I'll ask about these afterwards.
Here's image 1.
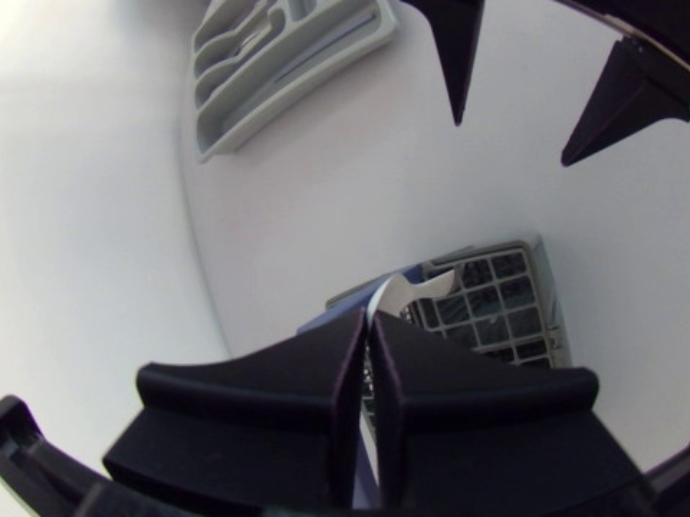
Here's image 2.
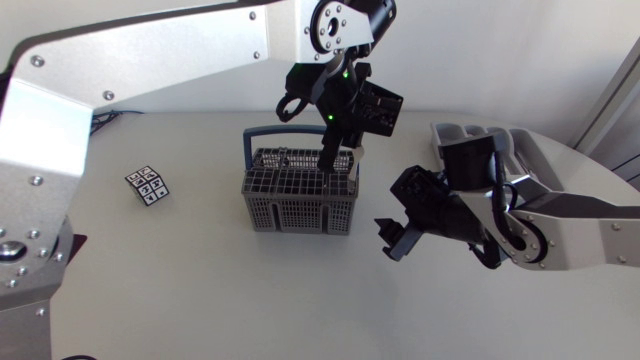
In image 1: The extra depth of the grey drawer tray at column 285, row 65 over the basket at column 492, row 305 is 22.5 cm.
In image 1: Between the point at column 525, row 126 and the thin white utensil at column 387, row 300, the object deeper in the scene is the point at column 525, row 126.
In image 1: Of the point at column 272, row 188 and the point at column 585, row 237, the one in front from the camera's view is the point at column 585, row 237.
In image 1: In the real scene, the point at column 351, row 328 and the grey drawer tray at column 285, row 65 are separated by 42.5 cm, point to point.
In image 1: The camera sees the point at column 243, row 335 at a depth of 54.1 cm.
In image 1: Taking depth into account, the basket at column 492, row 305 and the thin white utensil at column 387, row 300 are 7.7 cm apart.
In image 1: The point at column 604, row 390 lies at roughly 21.3 cm from the camera.
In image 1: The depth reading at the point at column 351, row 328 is 8.5 cm.
